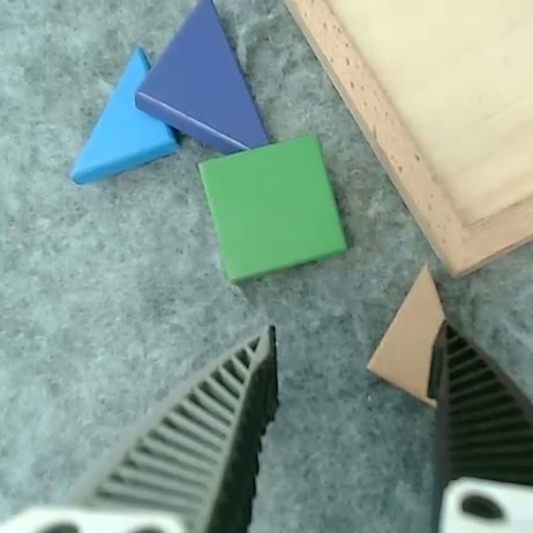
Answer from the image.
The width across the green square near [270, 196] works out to 3 cm.
